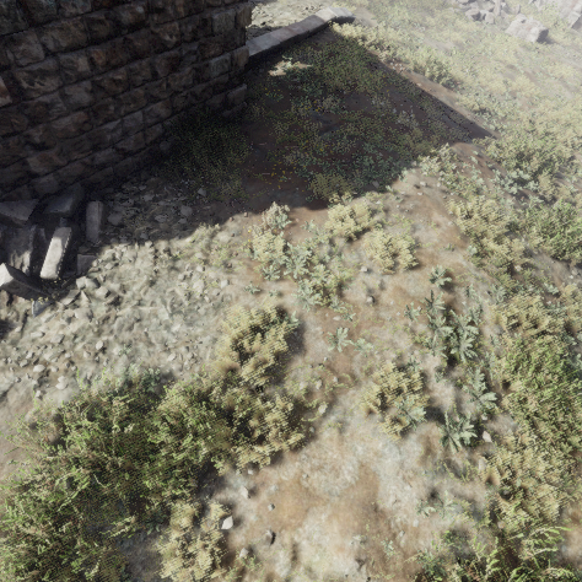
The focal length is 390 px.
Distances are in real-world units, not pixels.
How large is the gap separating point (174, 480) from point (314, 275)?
322 centimetres

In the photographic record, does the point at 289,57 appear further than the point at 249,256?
Yes

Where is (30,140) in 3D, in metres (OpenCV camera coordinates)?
(-3.62, -2.13, 5.74)

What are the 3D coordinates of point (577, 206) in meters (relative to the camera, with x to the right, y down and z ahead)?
(6.78, -1.99, 8.53)

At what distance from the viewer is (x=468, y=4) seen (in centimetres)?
1589

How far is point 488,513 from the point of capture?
393 cm

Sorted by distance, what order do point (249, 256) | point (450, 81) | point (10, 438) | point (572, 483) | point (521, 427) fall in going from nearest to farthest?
point (572, 483) → point (521, 427) → point (10, 438) → point (249, 256) → point (450, 81)

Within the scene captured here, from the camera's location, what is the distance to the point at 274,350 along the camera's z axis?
208 inches

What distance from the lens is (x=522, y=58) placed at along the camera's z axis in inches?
547

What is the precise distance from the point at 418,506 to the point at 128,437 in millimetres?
3302

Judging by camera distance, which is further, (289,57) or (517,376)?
(289,57)

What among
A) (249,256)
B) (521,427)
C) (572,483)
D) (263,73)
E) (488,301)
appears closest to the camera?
(572,483)

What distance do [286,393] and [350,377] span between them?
0.91m

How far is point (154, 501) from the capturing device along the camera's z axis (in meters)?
4.50

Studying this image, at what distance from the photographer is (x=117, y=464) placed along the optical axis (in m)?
4.79

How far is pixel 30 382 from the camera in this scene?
5358 millimetres

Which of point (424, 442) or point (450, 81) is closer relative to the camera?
point (424, 442)

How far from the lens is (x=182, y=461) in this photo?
475 centimetres

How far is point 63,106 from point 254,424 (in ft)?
16.8

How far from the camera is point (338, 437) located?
4781 mm

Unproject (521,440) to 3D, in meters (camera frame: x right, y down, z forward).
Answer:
(2.62, 1.68, 4.35)

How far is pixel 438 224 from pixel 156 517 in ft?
18.2

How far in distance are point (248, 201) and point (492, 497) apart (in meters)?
5.70
